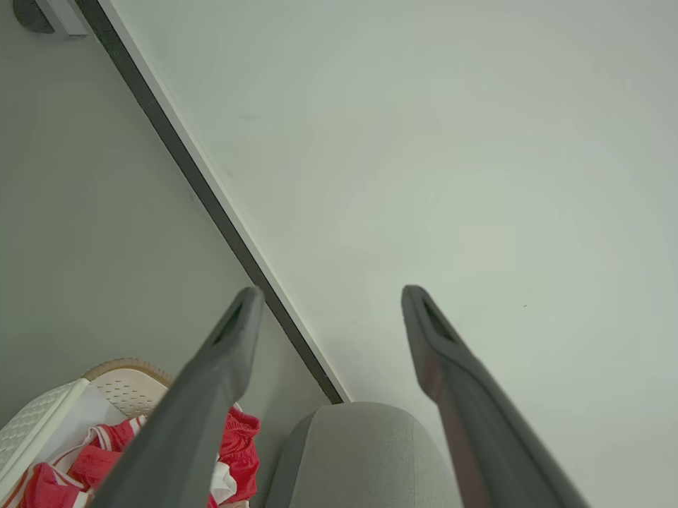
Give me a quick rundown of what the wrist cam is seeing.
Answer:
The view is mostly plain pale surfaces, split by a dark diagonal strip. Red and white fabric sits by a perforated basket at the lower left, and a rounded grey object is at the bottom. Two grey gripper fingers reach in from the bottom edge.
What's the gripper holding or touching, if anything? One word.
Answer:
Nothing
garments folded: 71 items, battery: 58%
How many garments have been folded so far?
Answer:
71 items have been folded so far.
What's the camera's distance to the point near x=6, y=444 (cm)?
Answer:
Depth: 26.7 cm.
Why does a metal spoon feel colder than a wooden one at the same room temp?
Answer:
Metal conducts heat away from your hand faster than wood does.
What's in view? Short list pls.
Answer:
Pale surfaces, dark strip, basketware, red and white fabric, rounded grey object
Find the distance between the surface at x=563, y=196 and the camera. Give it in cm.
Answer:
Roughly 66.5 cm from the viewpoint.
